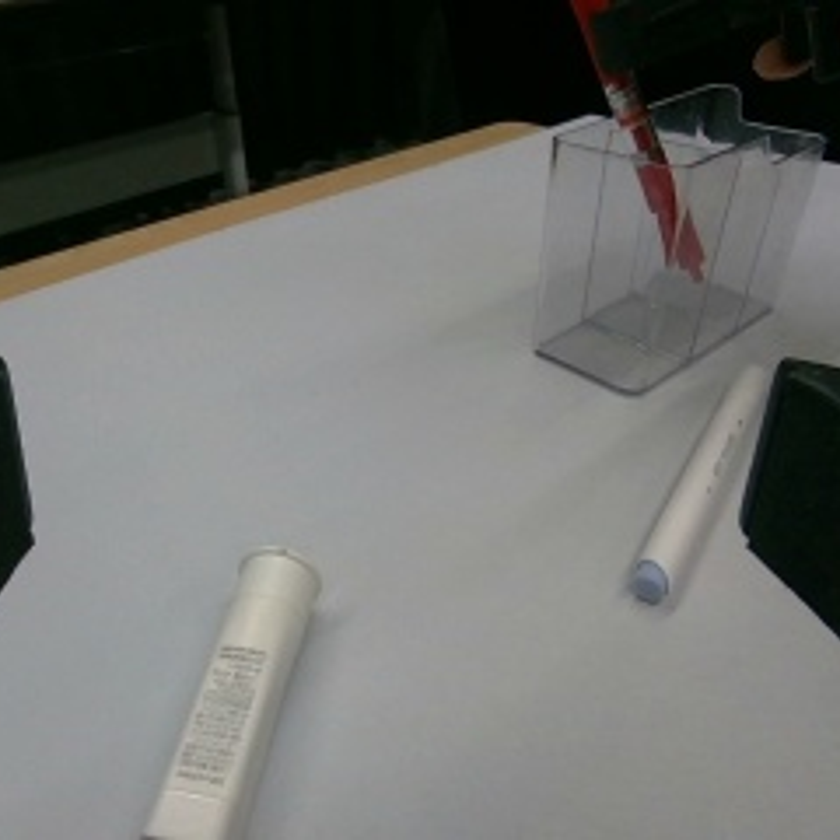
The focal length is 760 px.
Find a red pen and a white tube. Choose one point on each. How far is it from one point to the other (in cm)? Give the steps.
Red pen: at (621, 85), depth ≈ 28.3 cm
White tube: at (201, 806), depth ≈ 17.9 cm
Offset across the image ≈ 25.8 cm
Depth offset = 28.3 - 17.9 = 10.4 cm
Straight-line distance = sqrt(offset across the image^2 + depth offset^2) = sqrt(25.8^2 + 10.4^2) = 27.8 cm
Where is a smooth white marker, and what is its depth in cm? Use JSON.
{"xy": [687, 516], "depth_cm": 25.7}
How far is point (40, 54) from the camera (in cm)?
188.6
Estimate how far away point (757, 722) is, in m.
0.206
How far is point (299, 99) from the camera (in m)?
2.565
